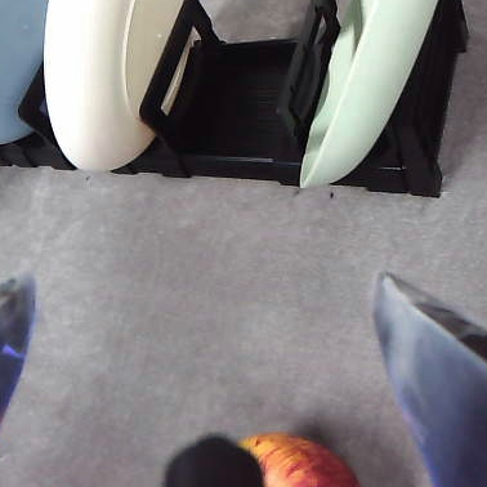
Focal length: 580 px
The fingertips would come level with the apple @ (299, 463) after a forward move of 7 centimeters.
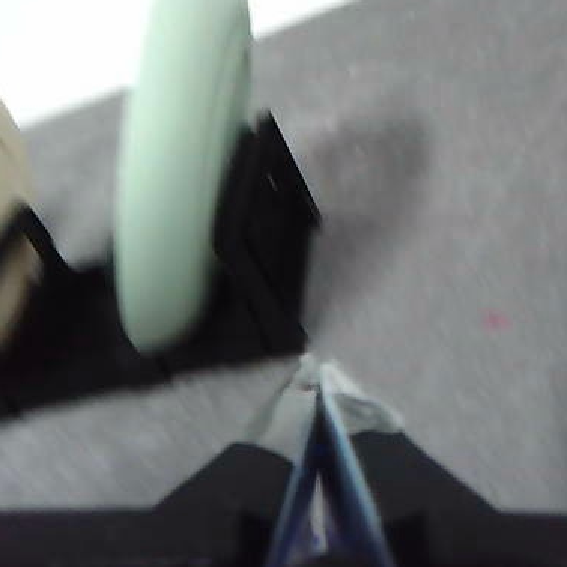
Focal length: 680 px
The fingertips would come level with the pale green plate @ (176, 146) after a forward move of 14 centimeters.
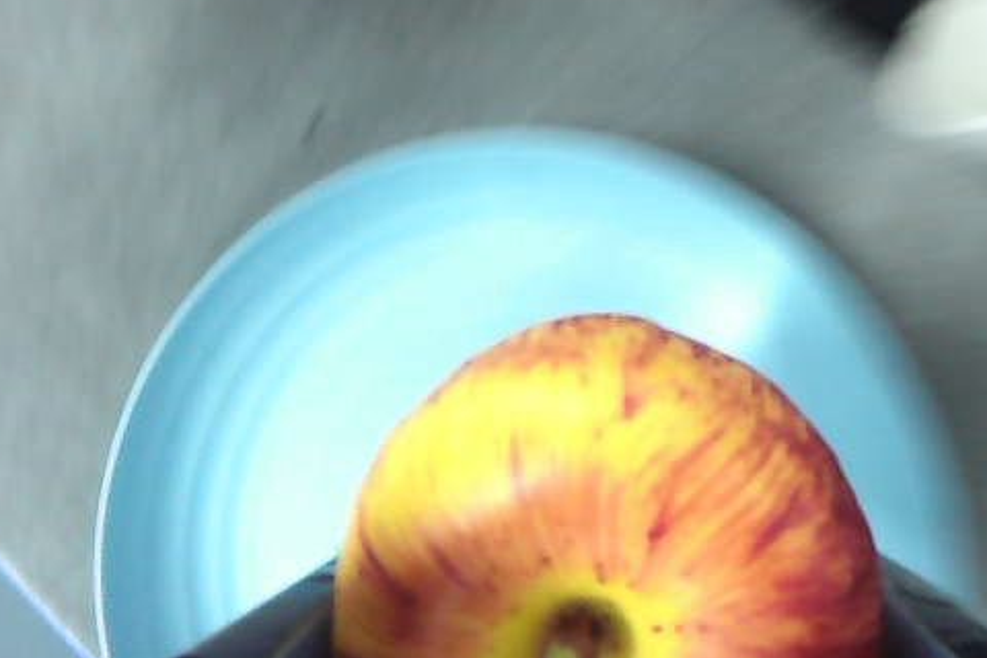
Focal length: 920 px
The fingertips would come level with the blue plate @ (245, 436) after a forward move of 11 centimeters.
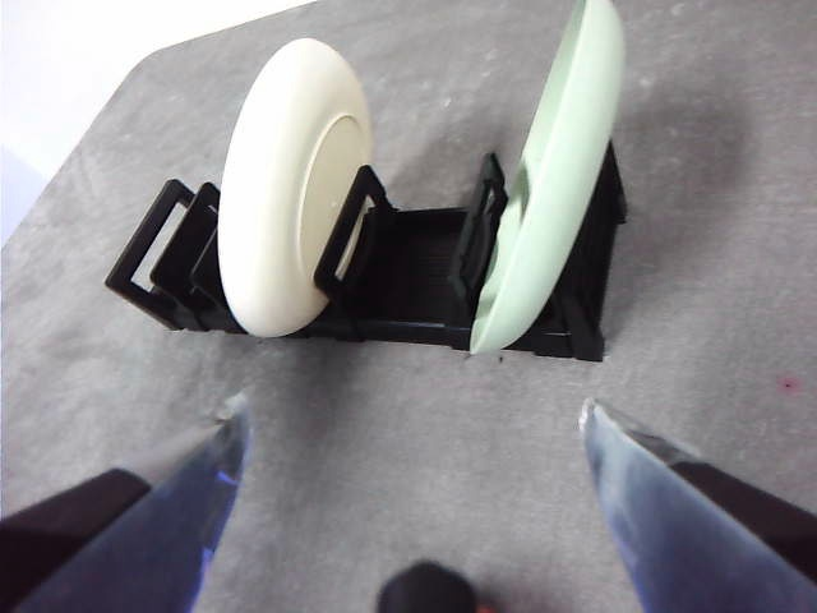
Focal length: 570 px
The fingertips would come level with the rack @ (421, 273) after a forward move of 31 centimeters.
